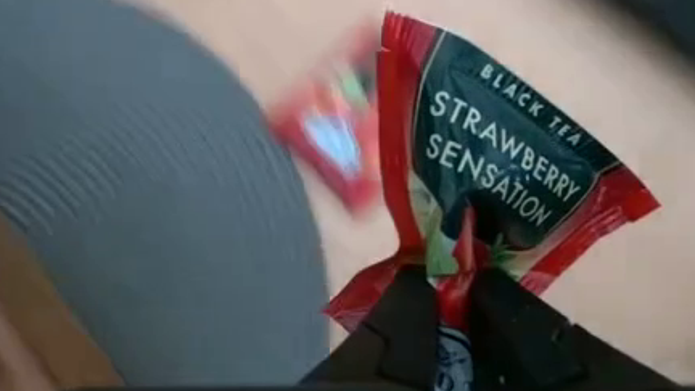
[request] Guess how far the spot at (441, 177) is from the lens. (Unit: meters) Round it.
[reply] 0.10 m
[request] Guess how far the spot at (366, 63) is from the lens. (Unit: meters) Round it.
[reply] 0.26 m
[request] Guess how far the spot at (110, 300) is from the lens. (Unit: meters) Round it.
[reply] 0.24 m
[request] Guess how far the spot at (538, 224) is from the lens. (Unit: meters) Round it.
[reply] 0.10 m
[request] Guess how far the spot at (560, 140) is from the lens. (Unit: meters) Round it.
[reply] 0.10 m
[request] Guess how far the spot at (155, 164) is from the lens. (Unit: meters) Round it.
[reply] 0.25 m
